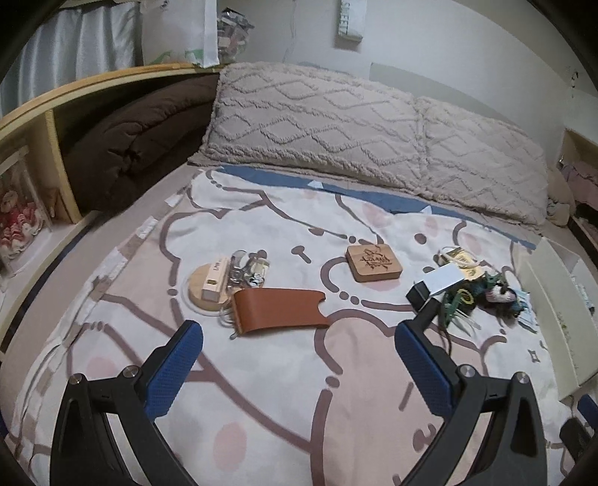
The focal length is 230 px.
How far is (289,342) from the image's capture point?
0.229 meters

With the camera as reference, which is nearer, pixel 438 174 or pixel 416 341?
pixel 416 341

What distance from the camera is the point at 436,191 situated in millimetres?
566

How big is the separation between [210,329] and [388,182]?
1.823 feet

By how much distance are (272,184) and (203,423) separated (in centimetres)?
41.5

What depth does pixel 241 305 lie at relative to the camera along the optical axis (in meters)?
0.230

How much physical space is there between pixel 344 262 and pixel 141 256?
29.1 cm

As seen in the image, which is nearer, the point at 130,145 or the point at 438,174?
the point at 130,145

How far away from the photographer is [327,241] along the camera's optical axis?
14.03 inches

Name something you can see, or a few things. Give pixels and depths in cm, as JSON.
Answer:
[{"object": "patterned bedspread", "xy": [261, 392], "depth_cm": 18.4}, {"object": "pale rectangular block", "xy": [216, 278], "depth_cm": 24.1}]

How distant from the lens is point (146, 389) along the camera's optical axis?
0.055 meters

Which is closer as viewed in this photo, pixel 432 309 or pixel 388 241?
pixel 432 309

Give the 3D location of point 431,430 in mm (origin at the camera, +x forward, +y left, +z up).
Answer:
(151, -135, -173)

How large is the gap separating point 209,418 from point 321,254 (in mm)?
259

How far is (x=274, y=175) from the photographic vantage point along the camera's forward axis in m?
0.488

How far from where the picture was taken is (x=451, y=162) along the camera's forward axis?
22.01 inches

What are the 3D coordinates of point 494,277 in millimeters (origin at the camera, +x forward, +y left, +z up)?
(256, -305, -31)

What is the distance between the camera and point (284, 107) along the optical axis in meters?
0.533
